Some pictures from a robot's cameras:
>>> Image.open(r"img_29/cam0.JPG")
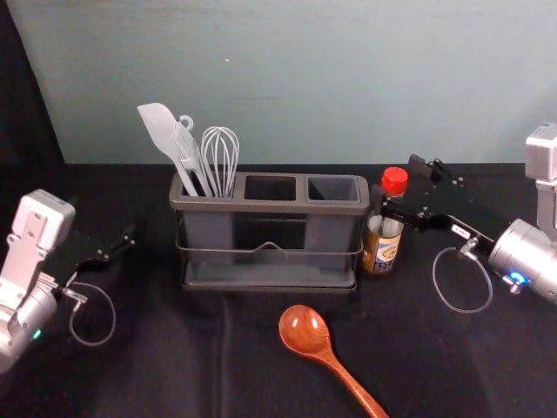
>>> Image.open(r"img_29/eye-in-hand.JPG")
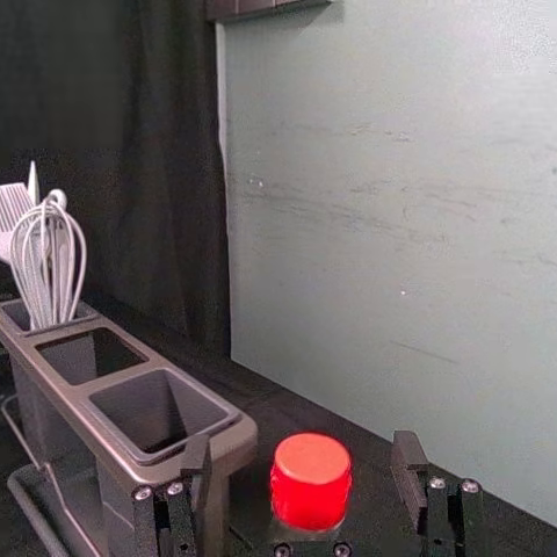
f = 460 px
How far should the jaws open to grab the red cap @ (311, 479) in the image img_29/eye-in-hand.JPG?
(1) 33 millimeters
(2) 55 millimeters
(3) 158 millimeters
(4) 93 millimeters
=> (1) 33 millimeters
